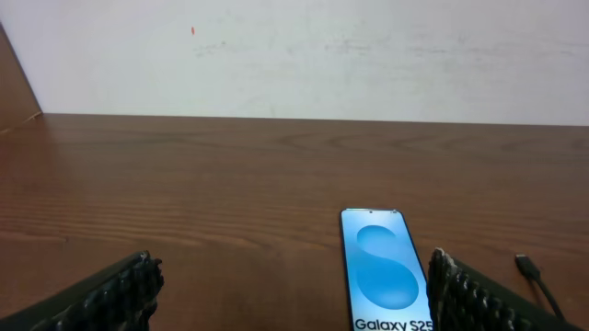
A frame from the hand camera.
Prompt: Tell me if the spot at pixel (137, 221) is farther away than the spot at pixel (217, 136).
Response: no

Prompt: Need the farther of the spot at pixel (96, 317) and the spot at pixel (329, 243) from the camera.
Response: the spot at pixel (329, 243)

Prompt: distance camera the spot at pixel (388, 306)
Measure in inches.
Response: around 10.0in

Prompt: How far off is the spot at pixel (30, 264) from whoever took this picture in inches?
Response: around 11.7in

